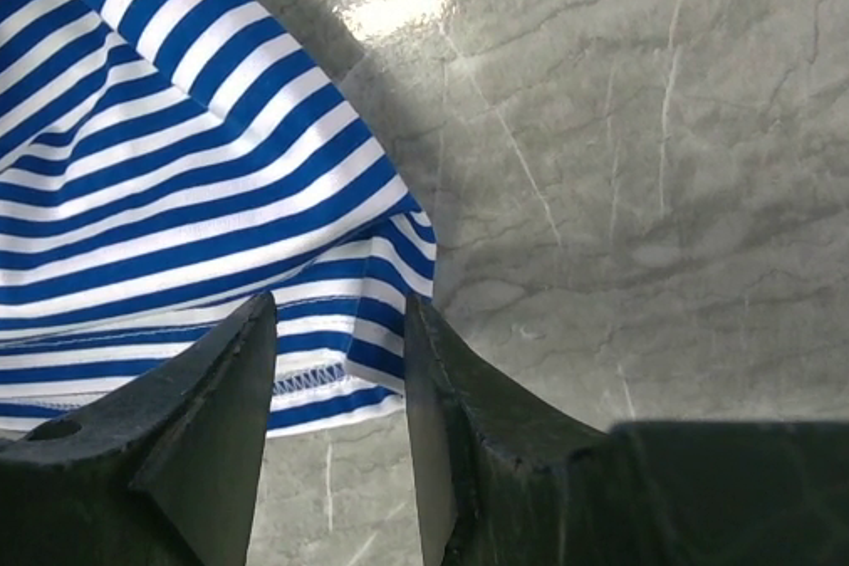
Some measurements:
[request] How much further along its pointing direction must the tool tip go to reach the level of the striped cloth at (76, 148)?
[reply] 0.047 m.
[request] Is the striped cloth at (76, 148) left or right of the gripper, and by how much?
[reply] From here, 0.071 m to the left.
